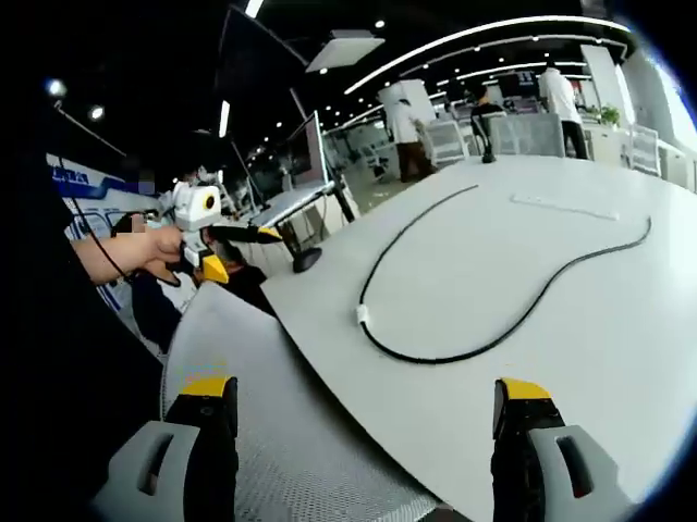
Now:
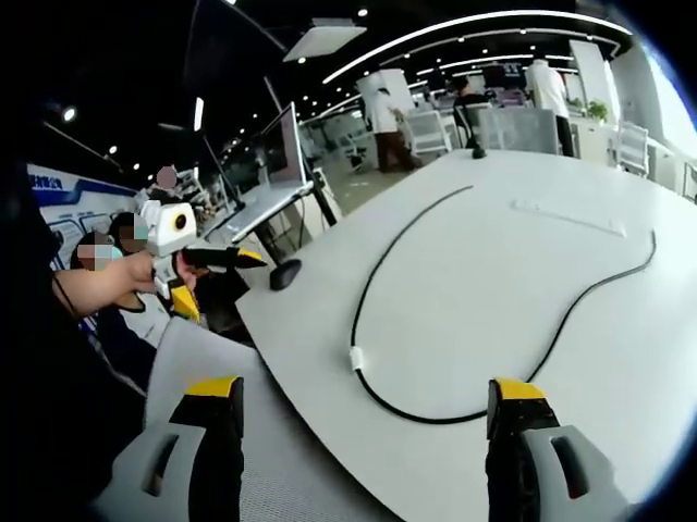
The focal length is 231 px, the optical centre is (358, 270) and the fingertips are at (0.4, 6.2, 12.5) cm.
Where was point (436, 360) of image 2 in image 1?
[433, 315]
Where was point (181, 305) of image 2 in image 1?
[211, 270]
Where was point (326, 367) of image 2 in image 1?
[337, 325]
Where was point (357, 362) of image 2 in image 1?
[362, 316]
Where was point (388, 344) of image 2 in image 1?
[392, 304]
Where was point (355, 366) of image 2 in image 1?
[360, 319]
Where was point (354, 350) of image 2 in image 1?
[360, 307]
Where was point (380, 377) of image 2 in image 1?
[383, 329]
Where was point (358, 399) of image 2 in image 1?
[363, 347]
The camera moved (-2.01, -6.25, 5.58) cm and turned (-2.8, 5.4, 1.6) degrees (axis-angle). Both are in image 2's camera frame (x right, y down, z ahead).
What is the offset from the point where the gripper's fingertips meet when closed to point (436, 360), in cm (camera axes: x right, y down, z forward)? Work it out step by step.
Match in image 1: (433, 315)
Lens distortion: too large to triangulate
Depth: about 24.7 cm
Right of the camera: about 9.2 cm
Down from the camera: about 10.7 cm
Offset = (right, down, depth) - fingertips = (9.2, 10.7, 24.7) - (0.4, 6.2, 12.5) = (8.8, 4.5, 12.2) cm
Between the fingers? no
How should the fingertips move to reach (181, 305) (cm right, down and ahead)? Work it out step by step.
Match in image 1: (211, 270)
Lens distortion: too large to triangulate
Depth: about 19.2 cm
Right of the camera: about -19.0 cm
Down from the camera: about 3.8 cm
Offset = (right, down, depth) - fingertips = (-19.0, 3.8, 19.2) - (0.4, 6.2, 12.5) = (-19.4, -2.4, 6.7) cm
Between the fingers? no
